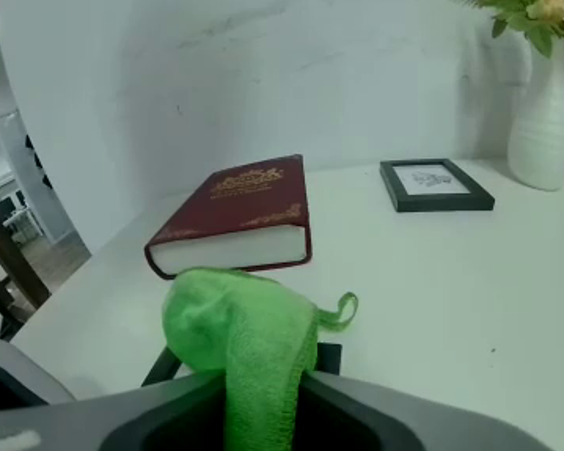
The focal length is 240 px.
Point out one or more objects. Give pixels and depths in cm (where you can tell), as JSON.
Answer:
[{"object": "thick maroon book", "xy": [244, 214], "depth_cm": 21.3}, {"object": "cloth", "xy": [241, 363], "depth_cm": 8.3}, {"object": "slim white vase", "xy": [541, 112]}]

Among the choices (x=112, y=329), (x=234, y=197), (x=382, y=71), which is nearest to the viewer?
(x=112, y=329)

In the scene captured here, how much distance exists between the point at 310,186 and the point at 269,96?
17.0 centimetres

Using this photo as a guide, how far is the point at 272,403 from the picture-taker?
7.4cm

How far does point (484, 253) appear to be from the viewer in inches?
6.57

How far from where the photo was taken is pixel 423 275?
16.4 centimetres

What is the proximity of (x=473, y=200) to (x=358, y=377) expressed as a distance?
0.231 m

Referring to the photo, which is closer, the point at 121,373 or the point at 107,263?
the point at 121,373

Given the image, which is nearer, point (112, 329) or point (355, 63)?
point (112, 329)

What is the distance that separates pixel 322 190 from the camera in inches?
13.41

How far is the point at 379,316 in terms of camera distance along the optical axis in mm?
141

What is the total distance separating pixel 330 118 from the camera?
1.260ft

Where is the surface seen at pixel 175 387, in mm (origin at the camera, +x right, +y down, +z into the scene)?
(-40, 60, 71)

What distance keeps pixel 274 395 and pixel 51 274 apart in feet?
11.977

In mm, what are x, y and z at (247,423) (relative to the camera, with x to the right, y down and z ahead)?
(-12, 75, 71)

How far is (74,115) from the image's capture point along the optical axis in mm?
435

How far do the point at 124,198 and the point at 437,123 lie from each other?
67.7 centimetres

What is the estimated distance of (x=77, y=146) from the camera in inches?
18.72
